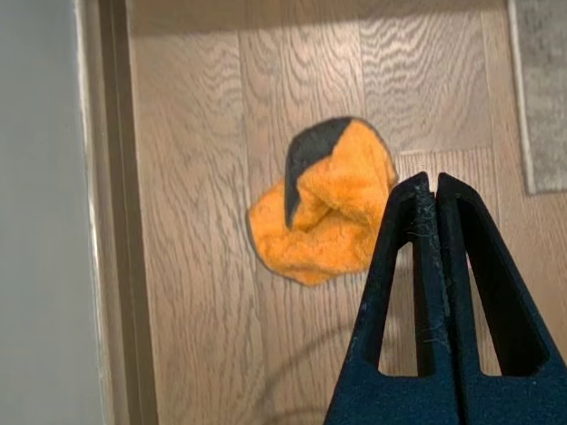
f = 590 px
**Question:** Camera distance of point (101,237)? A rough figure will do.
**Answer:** I'd estimate 58cm.

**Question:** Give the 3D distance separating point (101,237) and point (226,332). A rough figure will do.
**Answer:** Estimated: 16cm.

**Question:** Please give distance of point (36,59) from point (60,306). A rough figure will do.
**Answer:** It's about 20cm.

